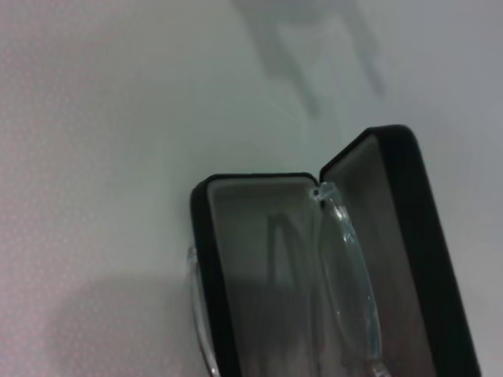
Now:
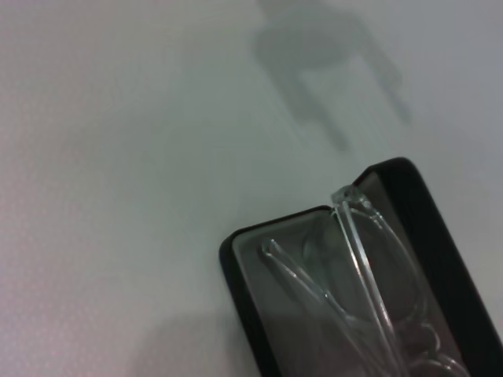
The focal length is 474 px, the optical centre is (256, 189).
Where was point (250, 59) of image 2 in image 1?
[224, 12]
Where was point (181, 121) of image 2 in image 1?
[143, 68]
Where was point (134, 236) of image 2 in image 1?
[77, 189]
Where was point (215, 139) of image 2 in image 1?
[179, 93]
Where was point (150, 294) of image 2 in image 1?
[91, 254]
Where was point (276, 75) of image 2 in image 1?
[250, 34]
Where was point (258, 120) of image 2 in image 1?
[228, 79]
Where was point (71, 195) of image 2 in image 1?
[8, 135]
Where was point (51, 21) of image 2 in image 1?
out of view
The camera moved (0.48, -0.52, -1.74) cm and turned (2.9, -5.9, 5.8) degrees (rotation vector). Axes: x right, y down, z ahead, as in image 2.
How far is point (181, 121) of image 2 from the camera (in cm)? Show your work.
In image 1: (143, 68)
Lens distortion: small
Without the rotation = (143, 68) rotated by (-2.9, 5.9, -5.8) degrees = (184, 105)
Disparity in y = 105 − 121 = -16 px
Pixels from centre = 105 − 189 = -84 px
Depth = (focal length × move down − pixels from centre × move ahead) / disparity = (474 × (-0.52) − (-84) × (-1.74)) / (-16) = (-246.48 − 146.16) / (-16) = -392.64 / (-16) = 24.5 cm
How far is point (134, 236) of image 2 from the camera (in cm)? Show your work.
In image 1: (77, 189)
Lens distortion: small
Without the rotation = (77, 189) rotated by (-2.9, 5.9, -5.8) degrees = (133, 228)
Disparity in y = 228 − 236 = -8 px, too small to triangulate
Depth by eye ≈ 21.7 cm
